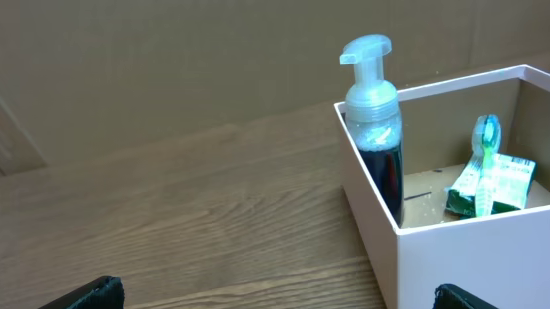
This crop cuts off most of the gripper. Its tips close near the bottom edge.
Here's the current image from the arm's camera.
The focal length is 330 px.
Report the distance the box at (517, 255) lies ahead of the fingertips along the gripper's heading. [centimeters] roughly 7.2 cm
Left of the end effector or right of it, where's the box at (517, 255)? right
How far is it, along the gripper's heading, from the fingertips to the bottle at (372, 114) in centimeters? roughly 18.2 cm
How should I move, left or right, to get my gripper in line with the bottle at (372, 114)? right
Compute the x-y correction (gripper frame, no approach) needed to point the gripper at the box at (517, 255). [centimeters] 13.5 cm right / 4.4 cm down
